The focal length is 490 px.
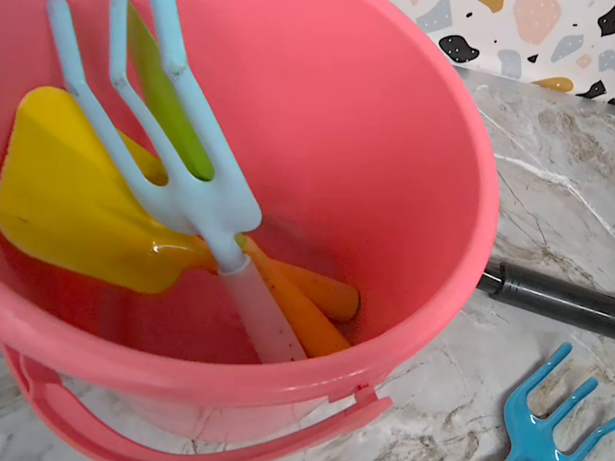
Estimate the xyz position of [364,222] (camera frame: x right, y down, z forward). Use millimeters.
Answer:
(38, -4, 319)

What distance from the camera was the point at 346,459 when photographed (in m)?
0.308

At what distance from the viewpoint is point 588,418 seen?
342 millimetres

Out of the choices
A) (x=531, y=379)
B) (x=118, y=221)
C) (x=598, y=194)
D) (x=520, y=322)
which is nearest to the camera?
(x=118, y=221)

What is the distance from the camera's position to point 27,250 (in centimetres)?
22.5

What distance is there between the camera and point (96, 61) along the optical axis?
261mm

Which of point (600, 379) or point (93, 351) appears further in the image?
point (600, 379)

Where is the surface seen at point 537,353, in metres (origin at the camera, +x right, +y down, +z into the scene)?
(0.186, 0.095, 0.366)

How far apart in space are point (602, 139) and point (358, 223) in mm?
376

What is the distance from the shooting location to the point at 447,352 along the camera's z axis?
357 millimetres

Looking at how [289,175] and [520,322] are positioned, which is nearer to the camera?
[289,175]

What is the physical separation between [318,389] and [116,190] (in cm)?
15.4

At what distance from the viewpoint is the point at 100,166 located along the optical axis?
25.8 centimetres

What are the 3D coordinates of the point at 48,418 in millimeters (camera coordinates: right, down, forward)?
(-99, 72, 224)

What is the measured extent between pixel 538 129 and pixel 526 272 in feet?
0.666

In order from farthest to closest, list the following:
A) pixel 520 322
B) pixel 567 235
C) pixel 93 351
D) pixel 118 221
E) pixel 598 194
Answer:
pixel 598 194
pixel 567 235
pixel 520 322
pixel 118 221
pixel 93 351

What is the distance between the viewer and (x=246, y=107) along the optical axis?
1.032 feet

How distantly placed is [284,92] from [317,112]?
2.0 centimetres

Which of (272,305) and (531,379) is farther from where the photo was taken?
(531,379)

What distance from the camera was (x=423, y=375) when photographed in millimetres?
345

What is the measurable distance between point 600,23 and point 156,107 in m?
0.497

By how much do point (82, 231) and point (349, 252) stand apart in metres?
0.155

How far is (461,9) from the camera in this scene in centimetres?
51.5
